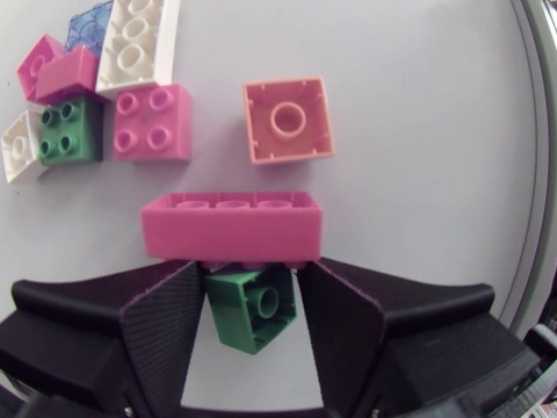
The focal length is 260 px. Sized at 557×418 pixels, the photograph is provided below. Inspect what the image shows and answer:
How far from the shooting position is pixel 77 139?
0.302 ft

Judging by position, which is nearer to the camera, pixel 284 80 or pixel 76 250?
pixel 284 80

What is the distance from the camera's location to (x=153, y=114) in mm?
93

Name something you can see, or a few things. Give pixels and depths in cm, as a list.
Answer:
- small green brick (254,316): 8.7 cm
- pink square brick (153,122): 9.3 cm
- long white brick (139,43): 8.9 cm
- long pink-red brick (230,224): 7.7 cm

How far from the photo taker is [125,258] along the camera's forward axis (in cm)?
11.7

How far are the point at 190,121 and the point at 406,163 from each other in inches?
4.22

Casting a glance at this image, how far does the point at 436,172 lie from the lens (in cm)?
12.2

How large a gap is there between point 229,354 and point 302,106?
12.6 cm

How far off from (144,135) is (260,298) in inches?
3.06

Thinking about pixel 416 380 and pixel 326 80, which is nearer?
pixel 416 380

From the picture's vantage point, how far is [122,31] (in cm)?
8.6

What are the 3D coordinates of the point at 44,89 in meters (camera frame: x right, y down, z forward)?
(-0.109, -0.054, 0.077)

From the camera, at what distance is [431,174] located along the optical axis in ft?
0.399

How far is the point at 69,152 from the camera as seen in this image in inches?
3.53

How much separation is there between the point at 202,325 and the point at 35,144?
13.0cm

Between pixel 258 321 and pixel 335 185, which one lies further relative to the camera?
pixel 335 185

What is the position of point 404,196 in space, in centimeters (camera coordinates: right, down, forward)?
(6.3, -0.5, 12.2)

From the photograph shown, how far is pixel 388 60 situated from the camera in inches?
4.53
